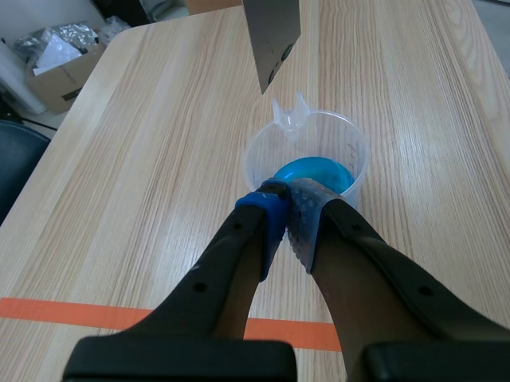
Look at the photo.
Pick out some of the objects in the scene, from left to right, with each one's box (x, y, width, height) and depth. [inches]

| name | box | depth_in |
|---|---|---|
| orange tape strip | [0, 298, 341, 54] | 9.5 |
| dark blue chair | [0, 120, 50, 105] | 18.1 |
| clear plastic bag | [13, 21, 85, 41] | 79.9 |
| cardboard box | [26, 43, 79, 71] | 80.3 |
| clear plastic bag | [99, 16, 32, 29] | 83.8 |
| metal plate | [243, 0, 57, 94] | 5.0 |
| clear plastic beaker | [244, 92, 126, 116] | 10.8 |

